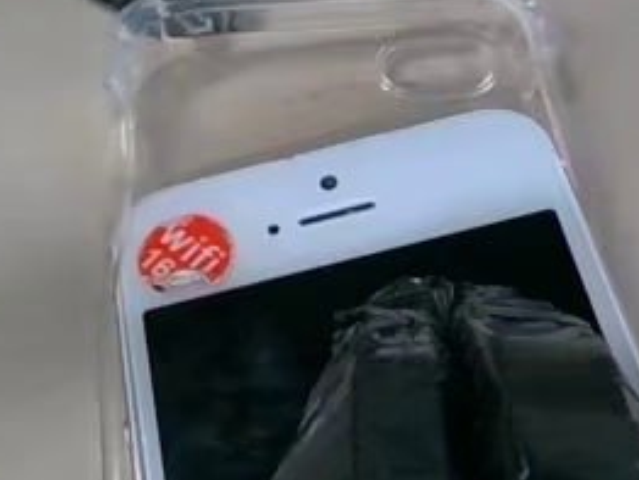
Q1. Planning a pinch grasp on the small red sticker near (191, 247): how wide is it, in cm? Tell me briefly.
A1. In reality, the small red sticker near (191, 247) is 1 cm wide.

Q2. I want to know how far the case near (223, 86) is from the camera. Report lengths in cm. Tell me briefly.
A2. The case near (223, 86) is at a depth of 13 cm.

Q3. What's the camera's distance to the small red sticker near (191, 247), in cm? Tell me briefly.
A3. Along the camera's viewing axis, the small red sticker near (191, 247) is 11 cm out.

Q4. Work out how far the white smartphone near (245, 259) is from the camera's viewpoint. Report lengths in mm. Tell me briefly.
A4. The white smartphone near (245, 259) appears at a camera distance of 114 mm.

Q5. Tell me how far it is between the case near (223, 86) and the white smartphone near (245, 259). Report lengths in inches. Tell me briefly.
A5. From the case near (223, 86) to the white smartphone near (245, 259) it is 1 in.

